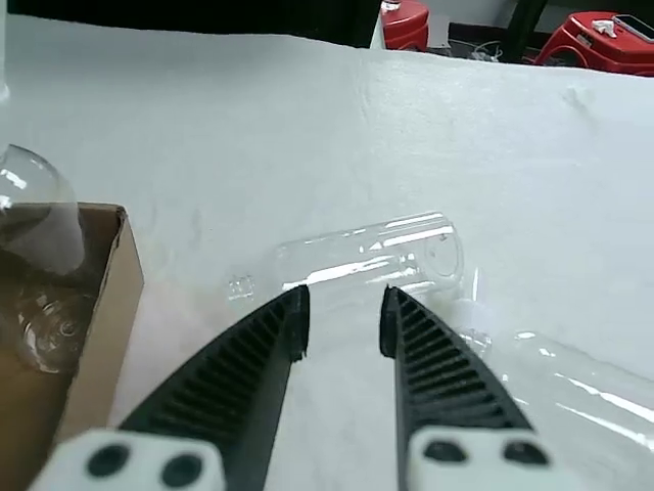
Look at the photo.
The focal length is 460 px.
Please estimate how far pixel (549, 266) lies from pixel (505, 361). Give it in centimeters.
7.3

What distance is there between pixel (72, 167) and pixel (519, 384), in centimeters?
26.9

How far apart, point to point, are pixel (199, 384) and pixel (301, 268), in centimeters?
14.9

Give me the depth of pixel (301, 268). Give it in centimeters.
24.3

